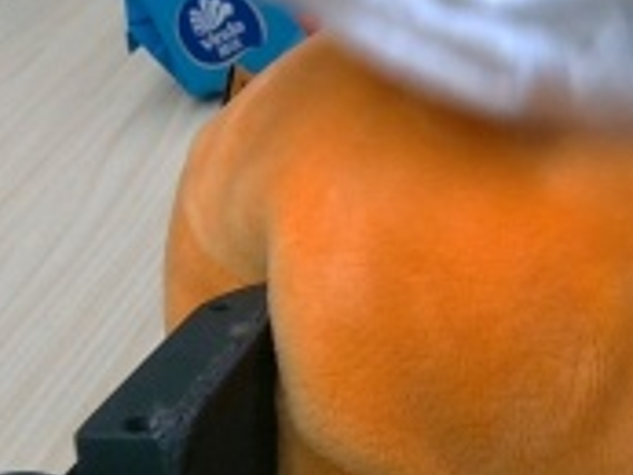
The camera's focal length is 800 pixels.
camera proximity the spot at 470,140 vs the spot at 151,235: The spot at 470,140
viewer distance to the toy located at 547,389: 2.5 inches
the spot at 579,195 distance from lens: 2.7 inches
